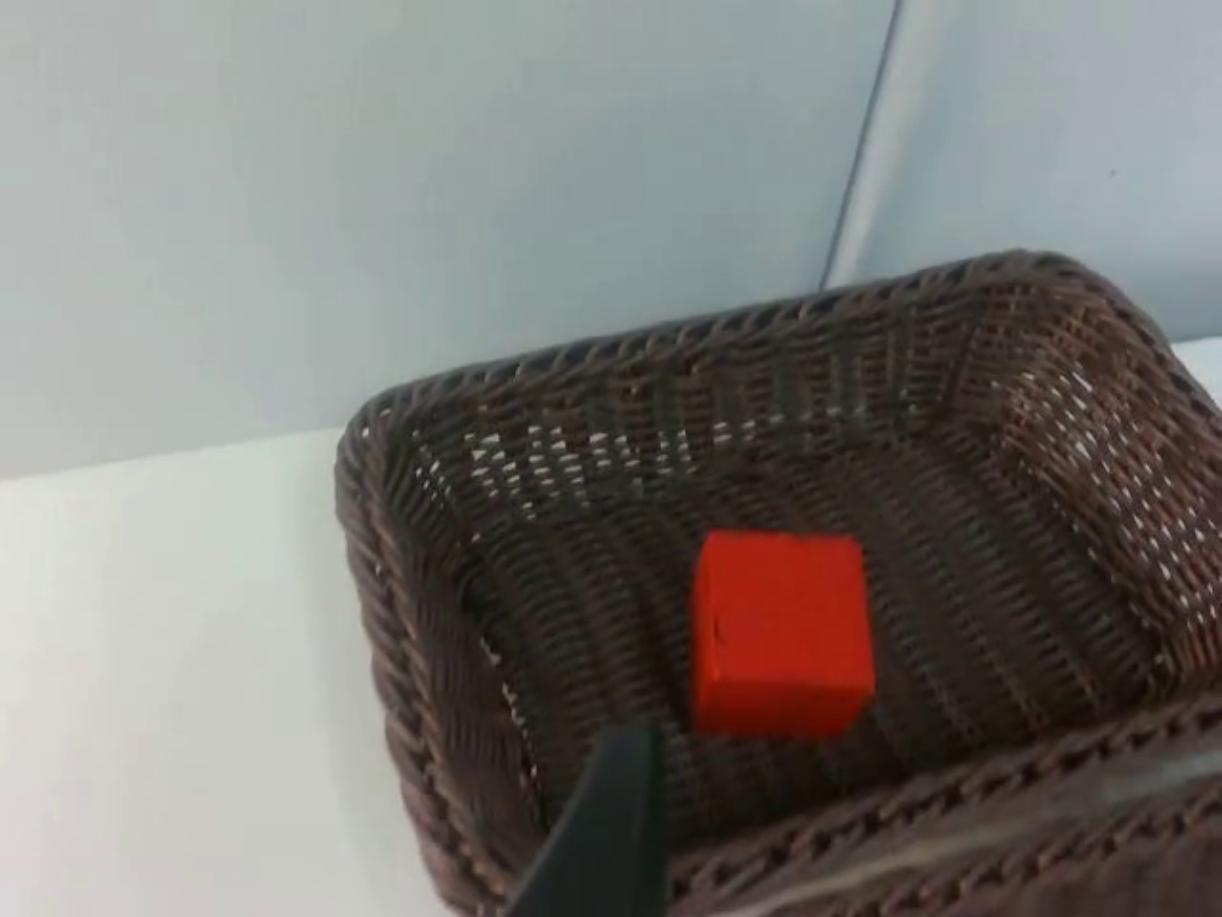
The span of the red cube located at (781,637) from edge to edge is 5.2 cm.
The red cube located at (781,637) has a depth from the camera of 34.6 cm.
